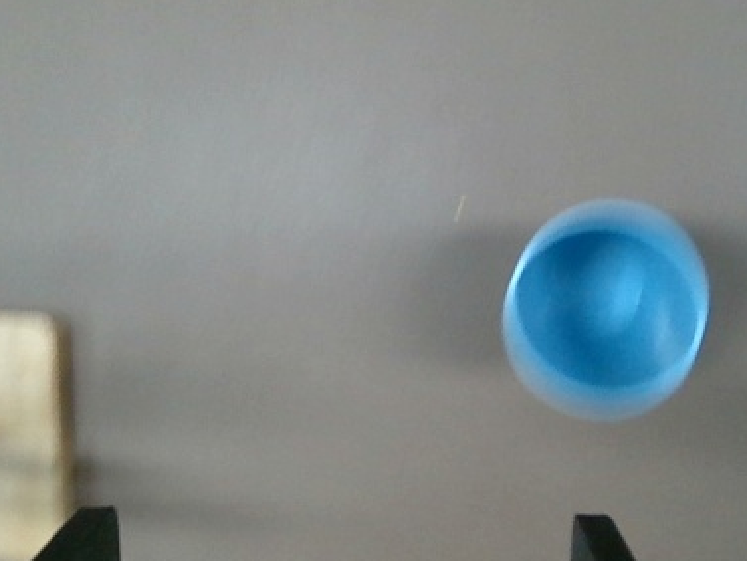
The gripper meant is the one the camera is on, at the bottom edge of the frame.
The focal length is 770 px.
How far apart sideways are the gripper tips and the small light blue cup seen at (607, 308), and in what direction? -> From here, 4.8 inches right.
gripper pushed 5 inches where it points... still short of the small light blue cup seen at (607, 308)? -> yes
